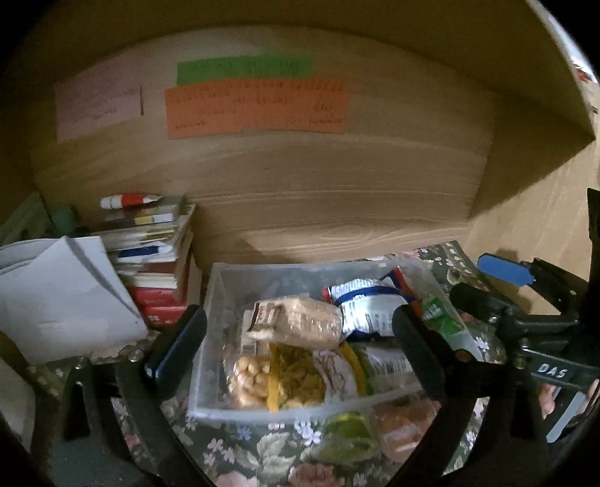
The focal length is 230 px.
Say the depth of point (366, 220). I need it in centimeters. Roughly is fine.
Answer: Around 34cm
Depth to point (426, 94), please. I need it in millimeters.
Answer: Around 232mm
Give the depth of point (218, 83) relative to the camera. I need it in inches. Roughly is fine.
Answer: Around 7in
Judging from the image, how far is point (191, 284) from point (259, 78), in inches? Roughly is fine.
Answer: Around 10in
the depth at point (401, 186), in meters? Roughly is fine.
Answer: Around 0.32m
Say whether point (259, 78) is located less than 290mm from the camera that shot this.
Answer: Yes
